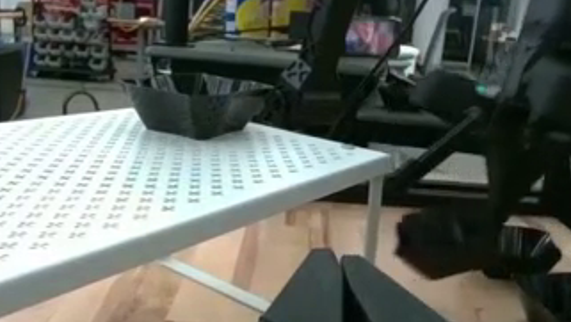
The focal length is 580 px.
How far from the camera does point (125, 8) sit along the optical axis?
155.26 inches

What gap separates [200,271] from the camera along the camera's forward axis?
53.8 centimetres

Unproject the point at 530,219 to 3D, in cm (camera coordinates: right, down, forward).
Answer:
(32.2, 7.7, 74.7)

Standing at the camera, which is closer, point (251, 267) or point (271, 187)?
point (271, 187)

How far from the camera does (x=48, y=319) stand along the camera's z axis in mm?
441

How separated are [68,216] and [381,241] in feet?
1.49

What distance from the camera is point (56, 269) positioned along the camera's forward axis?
209 mm

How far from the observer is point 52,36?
3911 millimetres

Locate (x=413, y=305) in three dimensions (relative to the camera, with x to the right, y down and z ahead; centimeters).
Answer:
(1.8, 2.0, 8.1)

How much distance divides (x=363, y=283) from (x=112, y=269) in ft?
0.53

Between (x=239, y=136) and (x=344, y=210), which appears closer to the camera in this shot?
(x=239, y=136)

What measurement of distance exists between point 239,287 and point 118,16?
3.75 m

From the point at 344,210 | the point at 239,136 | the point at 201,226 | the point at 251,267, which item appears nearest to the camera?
the point at 201,226

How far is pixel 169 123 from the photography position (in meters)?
0.42

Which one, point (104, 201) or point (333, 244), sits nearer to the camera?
point (104, 201)

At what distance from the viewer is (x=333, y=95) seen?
0.71m

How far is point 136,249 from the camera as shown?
0.782 ft

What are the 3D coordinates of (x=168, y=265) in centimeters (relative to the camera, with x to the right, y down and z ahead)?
(-11.0, 9.9, 54.1)

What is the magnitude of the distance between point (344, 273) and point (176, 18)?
87.1 centimetres

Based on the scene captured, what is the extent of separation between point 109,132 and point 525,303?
1.253ft

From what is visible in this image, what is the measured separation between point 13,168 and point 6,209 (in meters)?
0.06

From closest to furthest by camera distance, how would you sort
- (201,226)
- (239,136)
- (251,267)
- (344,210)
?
(201,226), (239,136), (251,267), (344,210)

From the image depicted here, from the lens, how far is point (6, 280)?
19.5 cm
